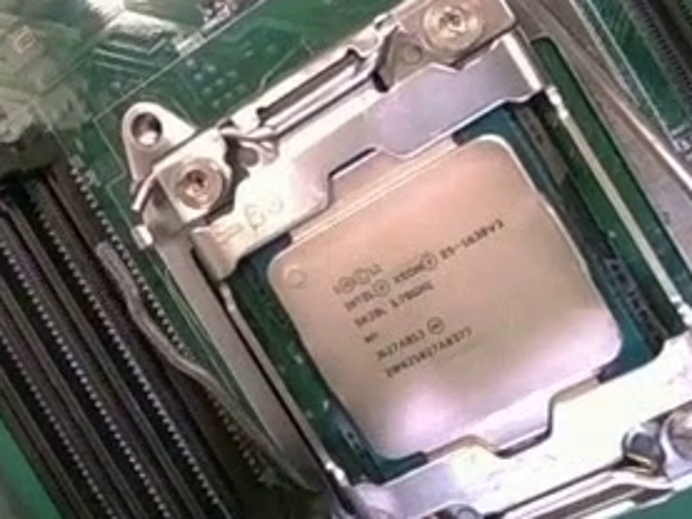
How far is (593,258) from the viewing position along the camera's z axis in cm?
14.8

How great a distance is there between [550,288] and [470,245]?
13 millimetres

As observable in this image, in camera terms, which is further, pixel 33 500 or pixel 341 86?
pixel 33 500

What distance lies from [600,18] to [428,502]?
77 mm

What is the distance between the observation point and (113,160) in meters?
0.165

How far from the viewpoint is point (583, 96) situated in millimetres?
147

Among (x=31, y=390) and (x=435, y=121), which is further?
(x=31, y=390)

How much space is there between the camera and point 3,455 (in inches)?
7.07

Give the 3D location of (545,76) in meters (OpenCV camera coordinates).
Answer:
(0.027, -0.026, 0.142)

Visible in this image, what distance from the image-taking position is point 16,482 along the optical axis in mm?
181

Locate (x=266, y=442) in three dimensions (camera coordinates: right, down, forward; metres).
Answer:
(-0.014, 0.032, 0.169)

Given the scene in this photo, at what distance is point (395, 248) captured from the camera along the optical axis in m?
0.151

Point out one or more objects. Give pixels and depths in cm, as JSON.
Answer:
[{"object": "metal-framed socket", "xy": [221, 185], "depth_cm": 15.4}, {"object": "cpu", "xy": [453, 295], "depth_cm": 15.0}, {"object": "thin metal socket lever", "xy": [133, 303], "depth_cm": 16.6}]

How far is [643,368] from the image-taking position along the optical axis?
14.8 centimetres

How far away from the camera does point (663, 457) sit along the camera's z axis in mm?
151

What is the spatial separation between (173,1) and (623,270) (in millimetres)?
81
